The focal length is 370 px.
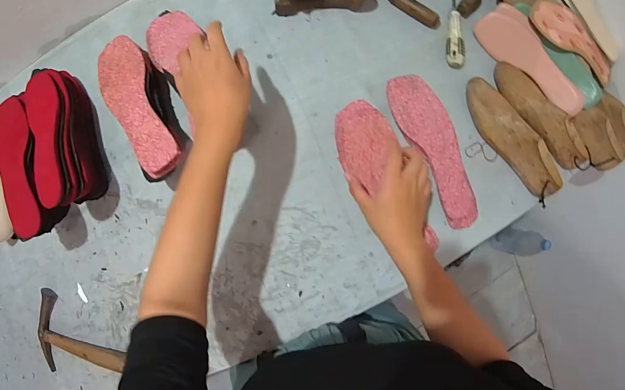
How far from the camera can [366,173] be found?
1.749 ft

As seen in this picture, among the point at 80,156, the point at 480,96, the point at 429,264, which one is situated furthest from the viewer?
the point at 480,96

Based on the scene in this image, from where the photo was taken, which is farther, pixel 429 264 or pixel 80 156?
pixel 80 156

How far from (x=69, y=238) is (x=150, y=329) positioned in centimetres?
36.6

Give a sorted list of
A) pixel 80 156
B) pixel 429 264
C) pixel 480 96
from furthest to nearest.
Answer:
pixel 480 96
pixel 80 156
pixel 429 264

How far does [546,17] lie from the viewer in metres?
0.493

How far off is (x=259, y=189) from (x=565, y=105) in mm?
554

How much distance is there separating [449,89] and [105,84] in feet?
1.828

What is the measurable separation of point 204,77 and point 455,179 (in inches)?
15.75

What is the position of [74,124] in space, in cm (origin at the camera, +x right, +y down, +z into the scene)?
(-36.4, -10.2, 47.3)

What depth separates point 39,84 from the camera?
1.478ft

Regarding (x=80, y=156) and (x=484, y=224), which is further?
(x=484, y=224)

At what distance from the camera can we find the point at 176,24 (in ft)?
1.680

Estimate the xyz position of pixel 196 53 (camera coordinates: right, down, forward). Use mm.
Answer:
(-124, -151, 360)

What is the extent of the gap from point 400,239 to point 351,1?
0.399 meters

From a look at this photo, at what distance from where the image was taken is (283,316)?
556 mm

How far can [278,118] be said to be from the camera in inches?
22.23

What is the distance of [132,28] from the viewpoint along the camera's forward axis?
0.581 meters

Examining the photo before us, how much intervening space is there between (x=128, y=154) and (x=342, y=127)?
0.351 m

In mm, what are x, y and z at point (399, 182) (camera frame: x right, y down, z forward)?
(105, -14, 437)

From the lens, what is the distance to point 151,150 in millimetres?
460

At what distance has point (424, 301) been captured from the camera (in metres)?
0.400
